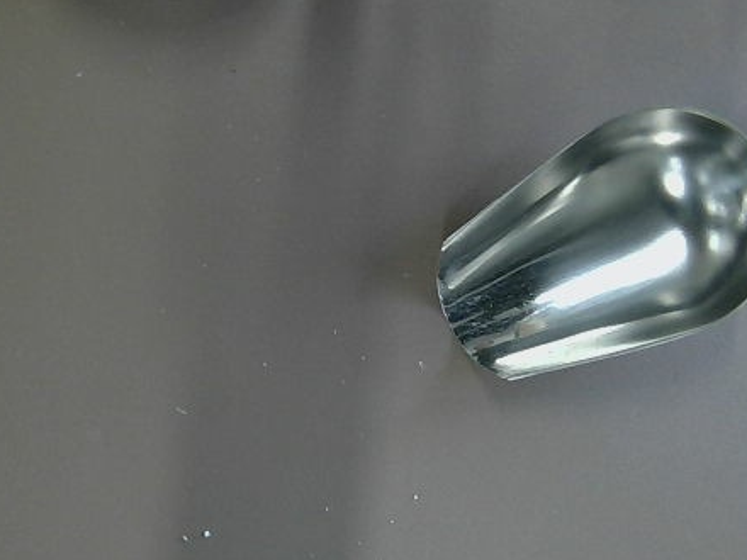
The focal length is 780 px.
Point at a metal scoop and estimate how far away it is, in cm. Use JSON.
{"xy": [615, 245], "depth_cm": 34.0}
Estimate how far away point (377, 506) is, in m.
0.37
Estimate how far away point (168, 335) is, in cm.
38.2
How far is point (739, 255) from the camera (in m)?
0.33
